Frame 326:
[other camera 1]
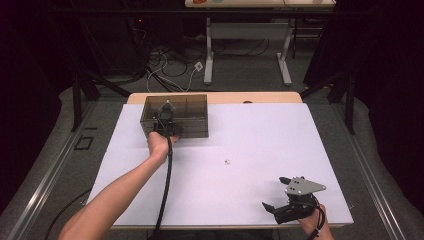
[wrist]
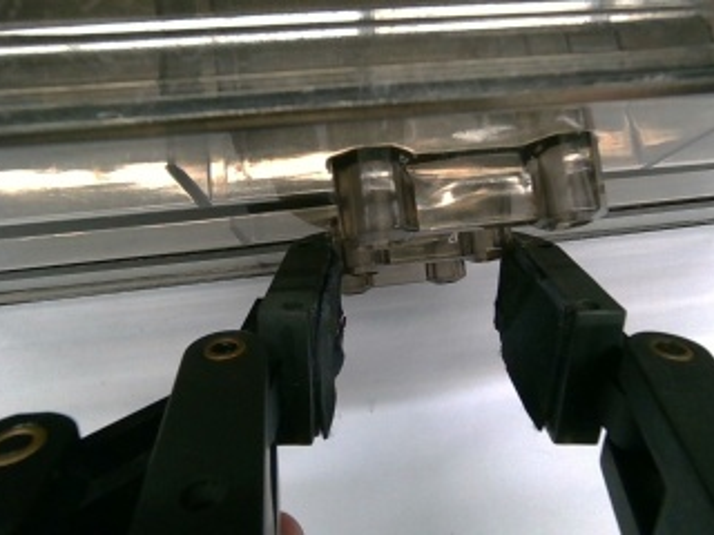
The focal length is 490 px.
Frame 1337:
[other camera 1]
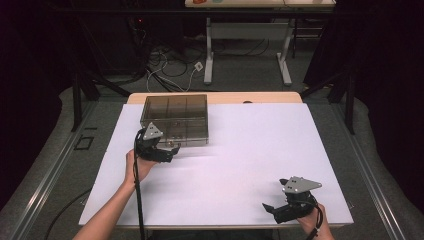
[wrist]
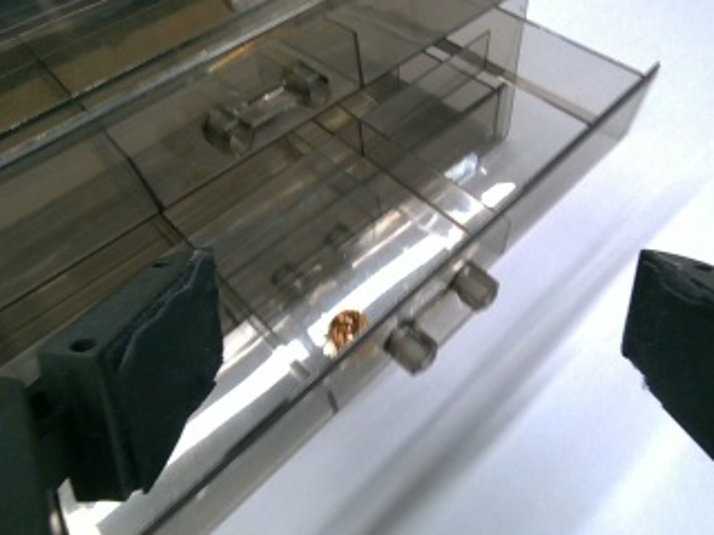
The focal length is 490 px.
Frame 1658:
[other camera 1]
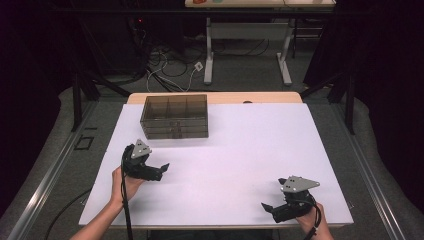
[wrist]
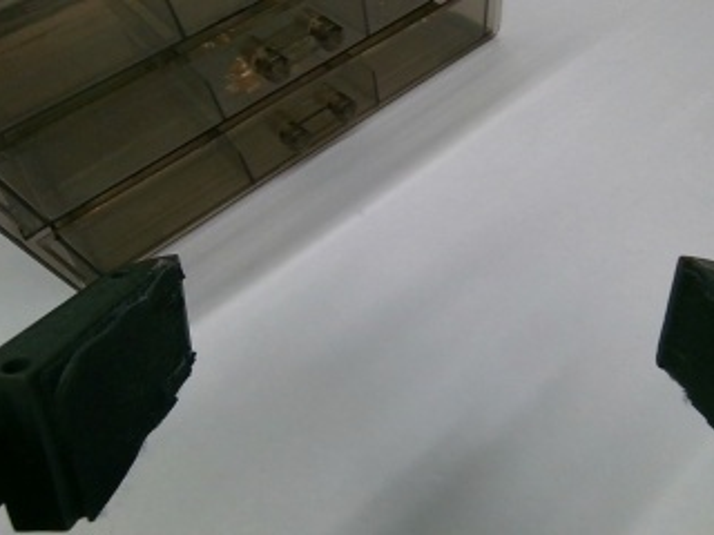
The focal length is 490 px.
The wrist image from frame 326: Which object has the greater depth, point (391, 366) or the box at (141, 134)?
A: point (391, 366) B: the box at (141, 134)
A: point (391, 366)
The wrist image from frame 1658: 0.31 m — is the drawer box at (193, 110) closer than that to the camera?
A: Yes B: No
A: Yes
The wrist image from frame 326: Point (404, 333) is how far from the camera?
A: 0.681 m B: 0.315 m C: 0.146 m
C: 0.146 m
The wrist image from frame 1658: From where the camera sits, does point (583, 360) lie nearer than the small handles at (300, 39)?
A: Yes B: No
A: Yes
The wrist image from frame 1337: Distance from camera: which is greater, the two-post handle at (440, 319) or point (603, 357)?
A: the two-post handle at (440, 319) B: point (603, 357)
B: point (603, 357)
